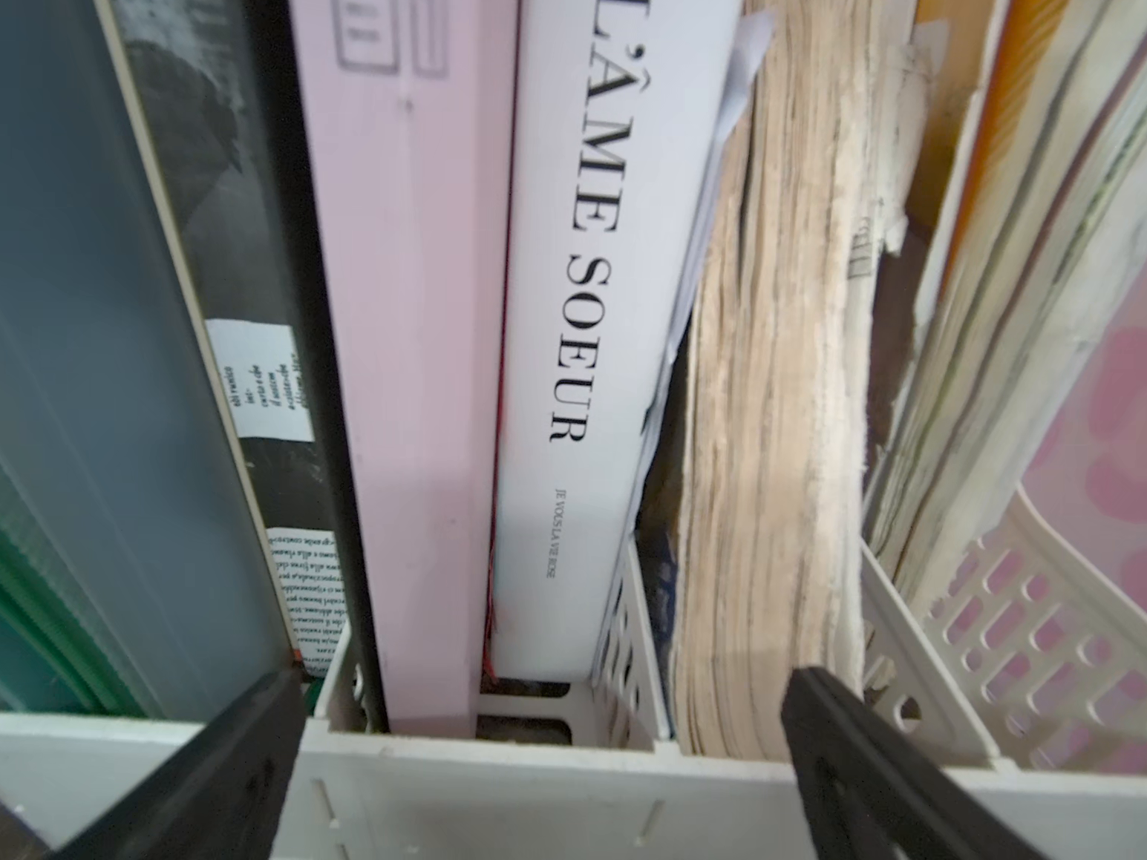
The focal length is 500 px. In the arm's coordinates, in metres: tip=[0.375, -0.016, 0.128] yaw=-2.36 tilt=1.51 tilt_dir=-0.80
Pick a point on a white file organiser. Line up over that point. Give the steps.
White file organiser: at (523, 786)
Going straight down, the gripper lands at: (531, 784)
Error right in the picture ≈ -0.001 m
Error up in the picture ≈ 0.004 m
Picture right, in the arm's axes = (cos(yaw), sin(yaw)) = (cos(-2.36), sin(-2.36)) = (-0.710, -0.704)
Picture up, in the arm's axes = (-sin(yaw), cos(yaw)) = (0.704, -0.710)
Move = error right × picture right + error up × picture up = -0.001 × (-0.710, -0.704) + 0.004 × (0.704, -0.710) = (0.004, -0.002) m
Target = tip + move = (0.375, -0.016) + (0.004, -0.002) = (0.379, -0.018) m
Distance to move = √(0.004² + (-0.002)²) = 0.004 m
Lined up before the move (within 0.02 m)? 0.004 < 0.02, so yes
